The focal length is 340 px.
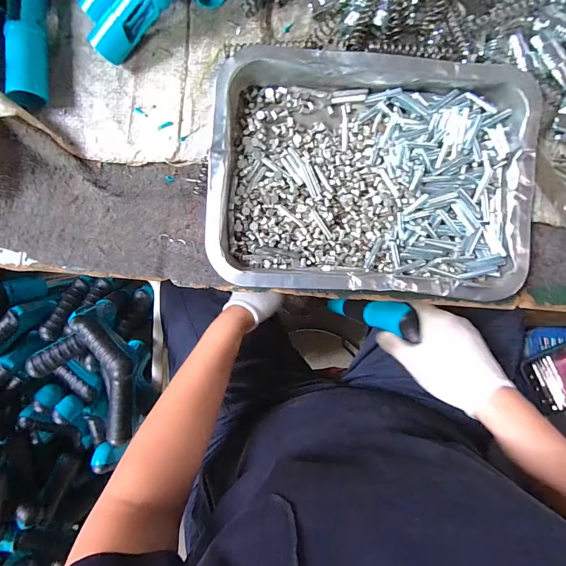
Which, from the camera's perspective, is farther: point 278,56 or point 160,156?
point 160,156

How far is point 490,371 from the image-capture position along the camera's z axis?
337 mm

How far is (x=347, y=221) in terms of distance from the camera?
28.8 cm

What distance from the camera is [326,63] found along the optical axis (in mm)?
254

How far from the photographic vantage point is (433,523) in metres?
0.21

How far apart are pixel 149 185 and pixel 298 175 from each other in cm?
13.1

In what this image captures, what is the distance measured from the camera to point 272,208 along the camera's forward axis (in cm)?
28.0

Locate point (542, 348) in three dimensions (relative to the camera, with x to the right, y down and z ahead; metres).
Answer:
(0.345, 0.085, 0.481)

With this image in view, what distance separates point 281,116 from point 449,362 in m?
0.29

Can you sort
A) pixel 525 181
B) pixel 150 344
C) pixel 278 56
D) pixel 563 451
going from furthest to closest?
pixel 150 344, pixel 563 451, pixel 525 181, pixel 278 56

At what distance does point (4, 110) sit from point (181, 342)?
0.34 metres

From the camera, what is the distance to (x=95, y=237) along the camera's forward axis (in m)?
0.28

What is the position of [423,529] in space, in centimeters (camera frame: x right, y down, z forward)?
(8.0, 14.2, 21.1)

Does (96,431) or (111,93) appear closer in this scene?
(111,93)

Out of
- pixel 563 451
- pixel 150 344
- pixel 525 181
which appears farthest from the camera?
pixel 150 344

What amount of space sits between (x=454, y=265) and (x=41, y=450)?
700 millimetres

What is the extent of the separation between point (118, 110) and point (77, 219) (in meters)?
0.10

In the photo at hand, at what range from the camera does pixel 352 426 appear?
34.4 cm

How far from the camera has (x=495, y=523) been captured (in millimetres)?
220

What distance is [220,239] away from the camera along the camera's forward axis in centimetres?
26.1

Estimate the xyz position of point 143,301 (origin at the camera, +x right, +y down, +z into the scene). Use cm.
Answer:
(-23.9, 2.9, 57.0)

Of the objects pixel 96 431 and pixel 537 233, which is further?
pixel 96 431

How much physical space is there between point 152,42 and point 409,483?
0.41m
